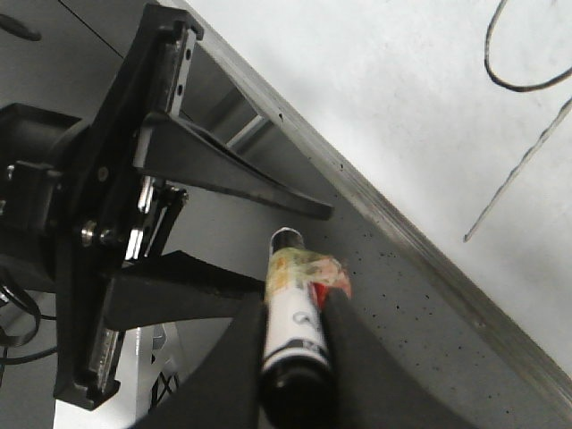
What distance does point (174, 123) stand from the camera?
0.152 meters

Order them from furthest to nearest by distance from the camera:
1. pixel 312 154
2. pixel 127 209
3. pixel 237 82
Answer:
1. pixel 237 82
2. pixel 312 154
3. pixel 127 209

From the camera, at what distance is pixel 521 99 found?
0.604 ft

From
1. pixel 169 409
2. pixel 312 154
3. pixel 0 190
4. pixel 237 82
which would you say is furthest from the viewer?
pixel 237 82

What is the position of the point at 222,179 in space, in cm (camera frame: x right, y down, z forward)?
(-2.3, -0.9, 15.3)

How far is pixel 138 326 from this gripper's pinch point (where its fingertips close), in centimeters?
7.2

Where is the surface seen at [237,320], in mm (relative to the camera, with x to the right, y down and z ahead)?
(-11, 25, 95)

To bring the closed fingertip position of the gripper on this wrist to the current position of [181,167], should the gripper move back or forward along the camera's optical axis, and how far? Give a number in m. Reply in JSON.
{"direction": "forward", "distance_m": 0.036}

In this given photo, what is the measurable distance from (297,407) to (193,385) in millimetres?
18

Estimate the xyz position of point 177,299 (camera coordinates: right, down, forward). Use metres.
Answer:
(-0.040, 0.034, 0.156)

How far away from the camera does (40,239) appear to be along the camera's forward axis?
153mm

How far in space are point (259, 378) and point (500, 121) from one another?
0.546 feet

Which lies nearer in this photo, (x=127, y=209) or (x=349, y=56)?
(x=127, y=209)

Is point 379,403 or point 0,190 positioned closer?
point 379,403

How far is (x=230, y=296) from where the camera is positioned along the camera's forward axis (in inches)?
6.09

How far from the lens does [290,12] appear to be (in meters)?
0.274

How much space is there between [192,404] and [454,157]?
185 millimetres

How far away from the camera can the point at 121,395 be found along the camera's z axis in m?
0.457

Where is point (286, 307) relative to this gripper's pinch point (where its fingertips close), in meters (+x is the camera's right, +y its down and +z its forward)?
(-0.001, -0.009, -0.021)

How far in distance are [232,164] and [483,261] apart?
14.1cm

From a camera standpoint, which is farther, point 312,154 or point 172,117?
point 312,154

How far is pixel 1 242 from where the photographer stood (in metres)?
0.159

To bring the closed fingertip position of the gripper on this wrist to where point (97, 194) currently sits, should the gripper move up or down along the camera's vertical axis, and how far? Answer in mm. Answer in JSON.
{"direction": "up", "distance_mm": 36}

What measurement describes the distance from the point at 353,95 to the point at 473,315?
5.35 inches

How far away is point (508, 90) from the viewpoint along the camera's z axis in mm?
187

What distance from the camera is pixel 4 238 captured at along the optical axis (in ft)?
0.516

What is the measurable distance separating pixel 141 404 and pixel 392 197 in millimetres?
376
